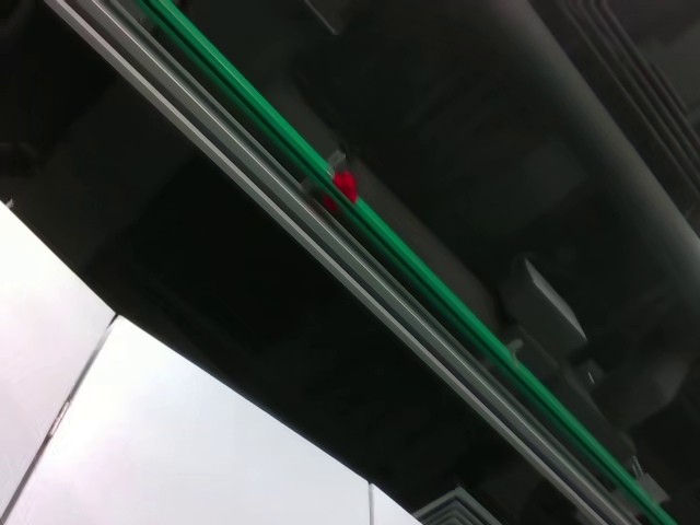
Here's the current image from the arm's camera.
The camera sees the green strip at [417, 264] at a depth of 7.4 feet.
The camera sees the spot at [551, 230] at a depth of 9.3 feet.
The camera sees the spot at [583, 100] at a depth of 7.6 feet.
